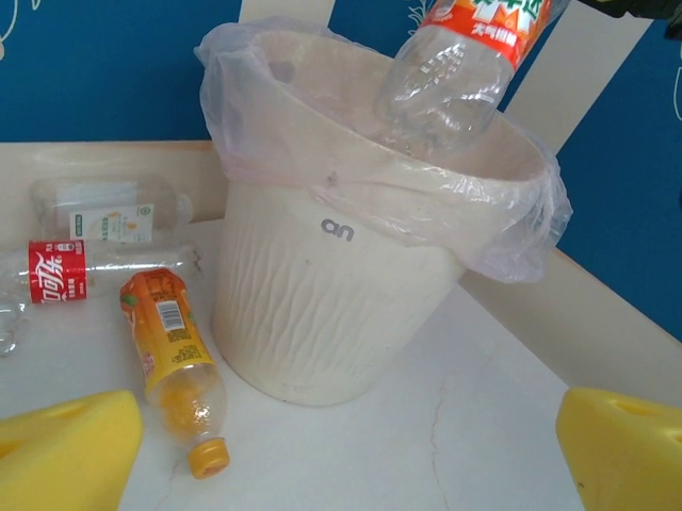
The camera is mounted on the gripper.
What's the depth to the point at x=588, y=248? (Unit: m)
0.624 m
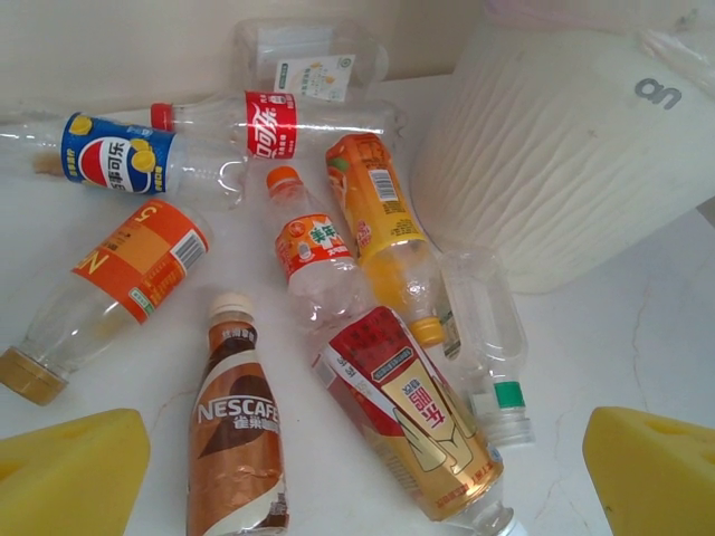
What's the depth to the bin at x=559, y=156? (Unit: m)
0.296 m
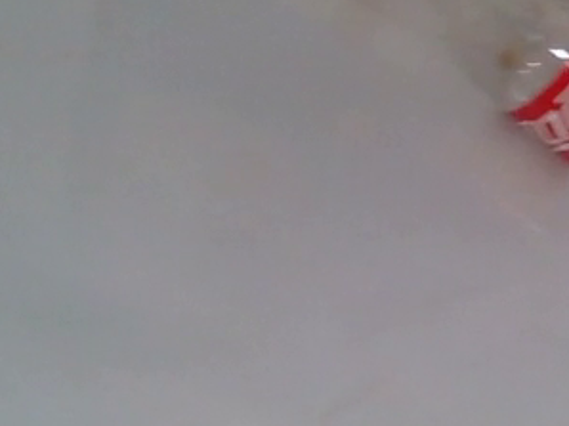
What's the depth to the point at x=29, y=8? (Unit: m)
0.269 m
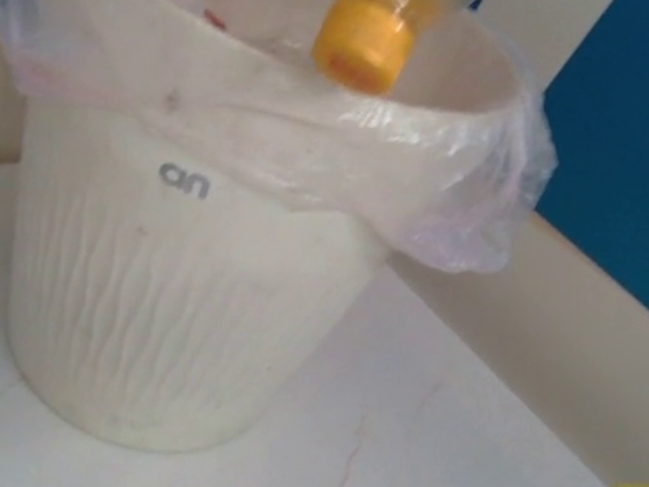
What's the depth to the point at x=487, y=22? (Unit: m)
0.690 m
